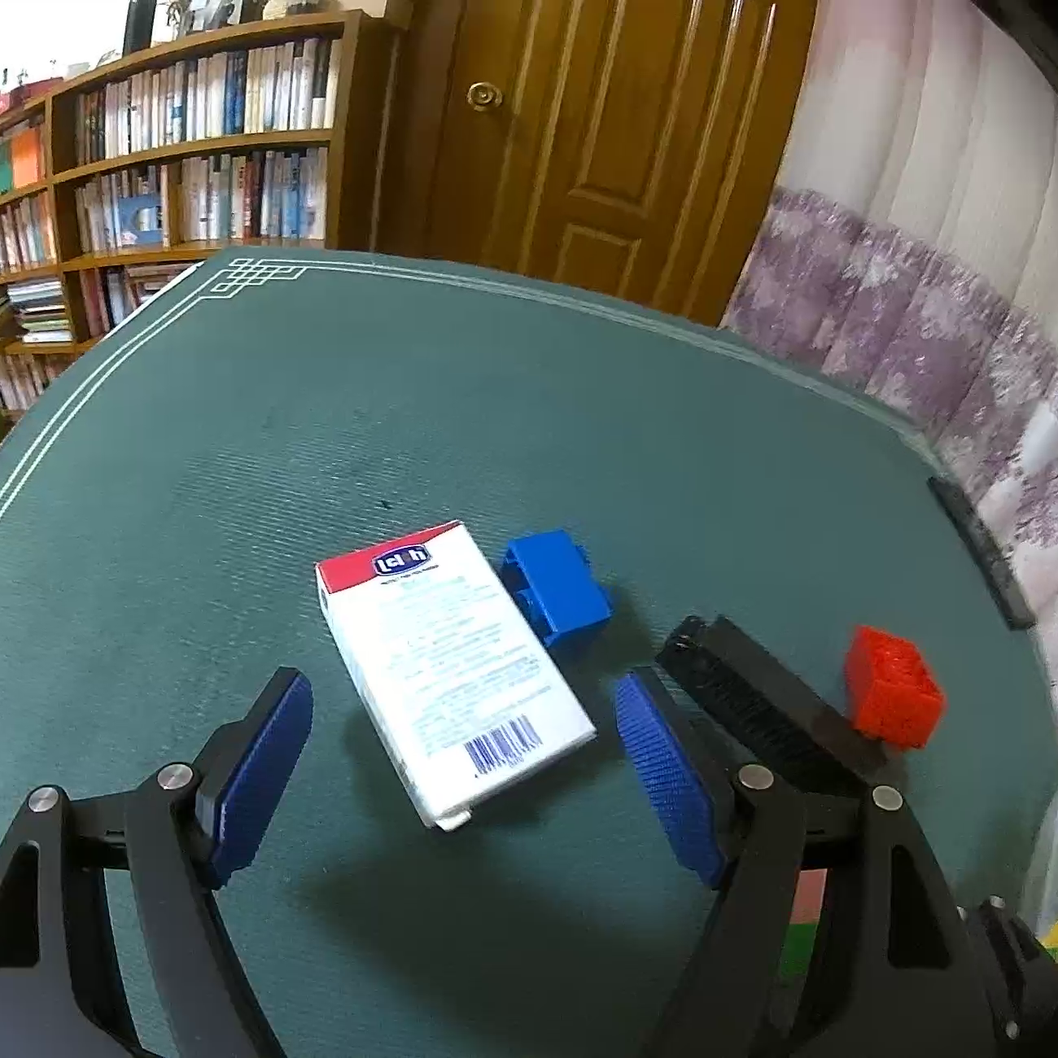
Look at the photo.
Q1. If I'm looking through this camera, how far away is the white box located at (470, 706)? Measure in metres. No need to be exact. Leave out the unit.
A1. 0.12

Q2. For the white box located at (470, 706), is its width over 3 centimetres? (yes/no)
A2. Yes.

